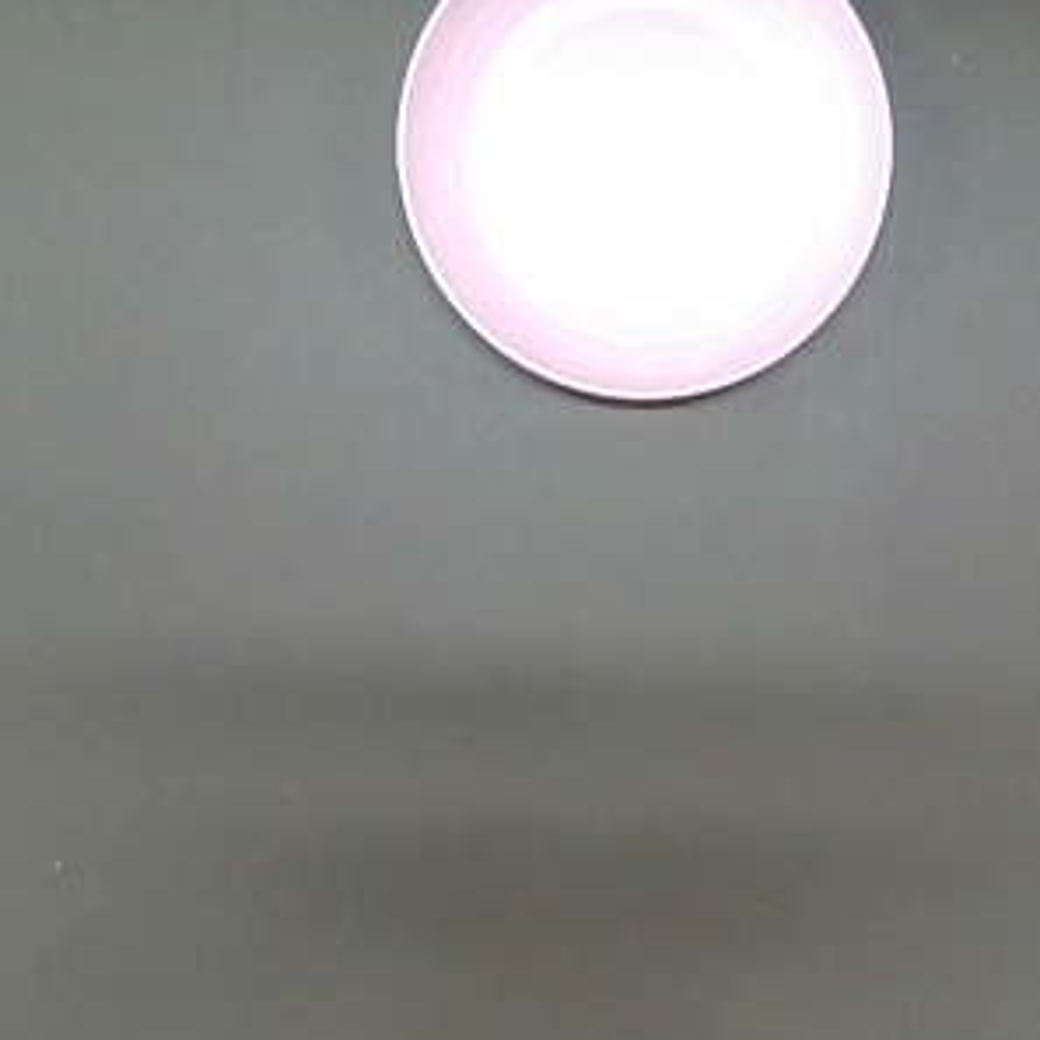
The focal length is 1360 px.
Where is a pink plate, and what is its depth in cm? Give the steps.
Position in the image: (649, 145)
Endpoints: (397, 147), (891, 147)
Span in pixels = 891 − 397 = 494 px
True span ≈ 19.6 cm
Distance from the camera = focal length × true span ÷ span in pixels = 1360 × 19.6 ÷ 494 = 54.0 cm
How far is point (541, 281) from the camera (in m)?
0.558
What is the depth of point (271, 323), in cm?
56.4
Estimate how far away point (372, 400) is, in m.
0.568
